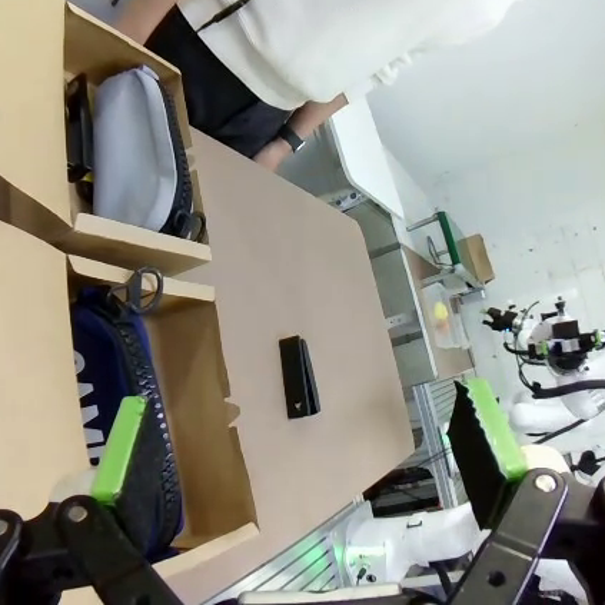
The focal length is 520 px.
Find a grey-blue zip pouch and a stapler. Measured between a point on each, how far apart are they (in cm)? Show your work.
Grey-blue zip pouch: at (139, 155), depth ~ 47.8 cm
Stapler: at (298, 374), depth ~ 74.2 cm
Offset in the image plane ~ 30.7 cm
Depth offset = 74.2 - 47.8 = 26.4 cm
Straight-line distance = sqrt(offset in the image plane**2 + depth offset**2) = sqrt(30.7**2 + 26.4**2) = 40.5 cm
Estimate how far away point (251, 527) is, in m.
0.437
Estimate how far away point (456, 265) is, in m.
2.268
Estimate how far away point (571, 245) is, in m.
2.985
